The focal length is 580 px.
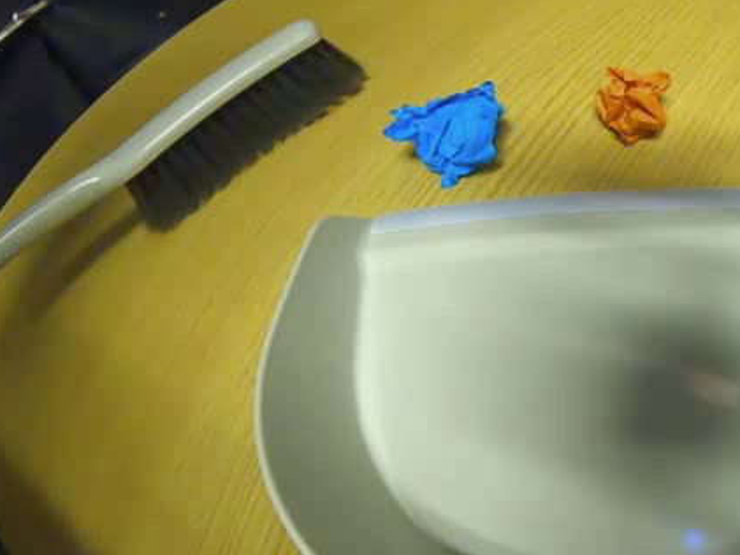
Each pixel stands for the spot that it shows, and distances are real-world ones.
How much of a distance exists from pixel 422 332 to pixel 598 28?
0.644ft

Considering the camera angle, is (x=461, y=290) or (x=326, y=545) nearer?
(x=326, y=545)

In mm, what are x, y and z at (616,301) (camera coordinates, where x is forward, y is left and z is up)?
(157, -73, -7)

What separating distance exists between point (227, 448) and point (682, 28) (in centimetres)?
28.9

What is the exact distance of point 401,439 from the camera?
17.1 centimetres

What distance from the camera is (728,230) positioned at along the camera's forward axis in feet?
0.479

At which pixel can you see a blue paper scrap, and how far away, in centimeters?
[447,129], 21.5 centimeters

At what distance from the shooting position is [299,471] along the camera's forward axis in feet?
0.485

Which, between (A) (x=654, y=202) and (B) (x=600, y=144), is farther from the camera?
(B) (x=600, y=144)

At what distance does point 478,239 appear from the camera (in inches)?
7.35

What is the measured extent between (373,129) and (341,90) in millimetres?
47

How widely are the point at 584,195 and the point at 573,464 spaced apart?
9.5cm

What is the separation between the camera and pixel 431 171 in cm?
22.6

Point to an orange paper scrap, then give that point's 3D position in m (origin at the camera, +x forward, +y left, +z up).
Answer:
(631,102), at (0.190, -0.090, 0.079)

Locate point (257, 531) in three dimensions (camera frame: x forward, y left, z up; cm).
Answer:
(17.5, 4.7, -9.1)

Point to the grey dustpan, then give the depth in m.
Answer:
(640, 390), 0.141 m

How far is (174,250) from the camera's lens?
0.279 meters

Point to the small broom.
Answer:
[162, 155]

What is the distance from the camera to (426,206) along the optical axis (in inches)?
8.54

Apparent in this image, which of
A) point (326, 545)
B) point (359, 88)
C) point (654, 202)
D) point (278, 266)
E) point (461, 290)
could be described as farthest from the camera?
point (359, 88)

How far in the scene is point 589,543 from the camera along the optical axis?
4.96 inches
